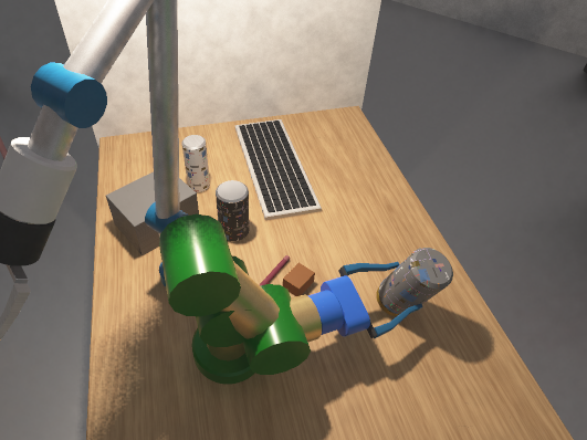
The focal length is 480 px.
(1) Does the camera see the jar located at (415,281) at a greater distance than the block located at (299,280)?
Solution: no
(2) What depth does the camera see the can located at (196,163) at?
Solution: 104.3 centimetres
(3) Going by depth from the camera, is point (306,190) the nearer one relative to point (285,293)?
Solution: no
